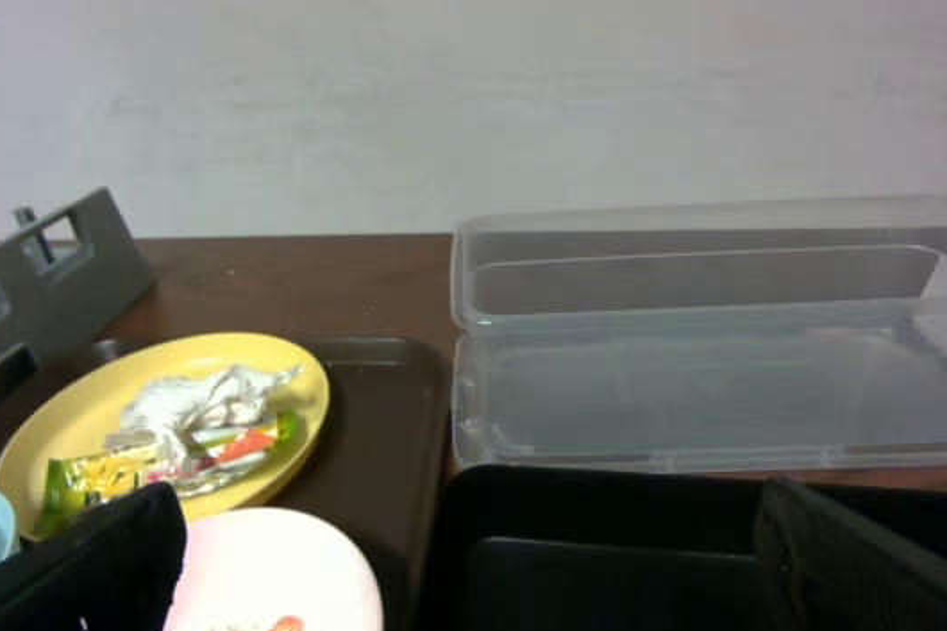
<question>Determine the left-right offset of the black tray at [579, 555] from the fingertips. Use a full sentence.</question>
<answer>Compared with the fingertips, the black tray at [579, 555] sits off to the side by 5.7 centimeters to the right.</answer>
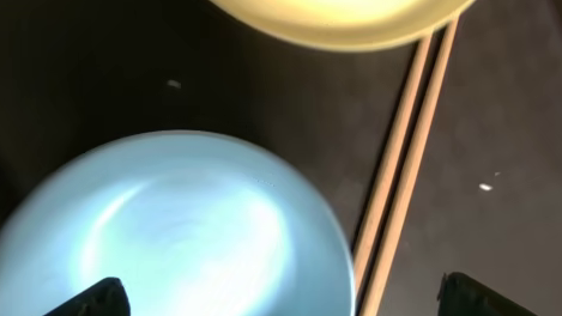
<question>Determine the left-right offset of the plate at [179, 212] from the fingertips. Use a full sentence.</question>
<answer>Compared with the fingertips, the plate at [179, 212] sits off to the side by 4.4 centimeters to the left.</answer>
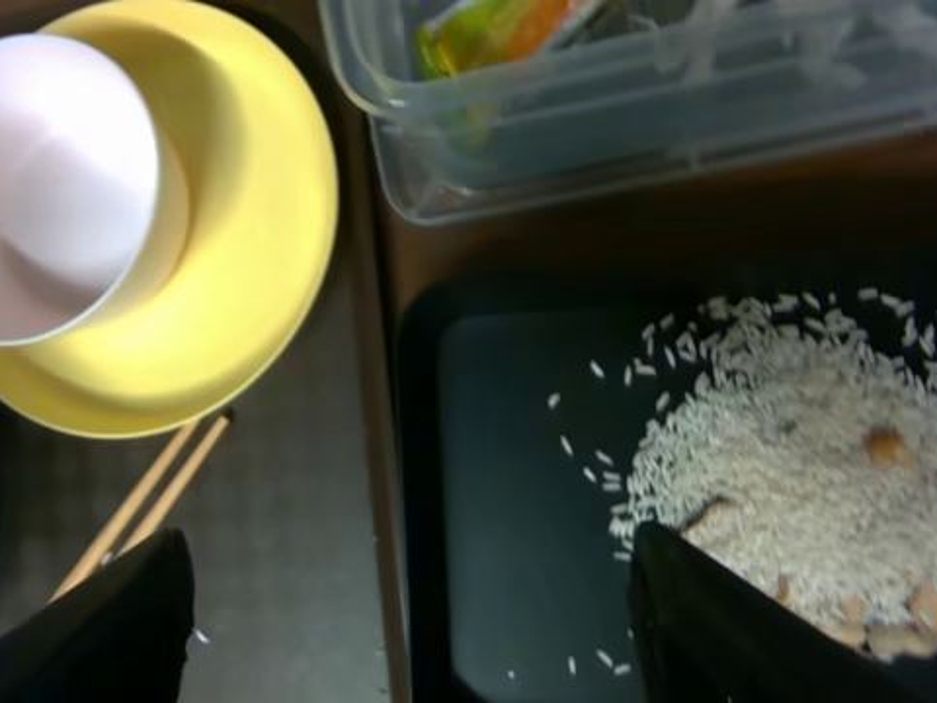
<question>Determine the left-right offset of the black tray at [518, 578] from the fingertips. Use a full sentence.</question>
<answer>Compared with the fingertips, the black tray at [518, 578] sits off to the side by 4.5 centimeters to the right.</answer>
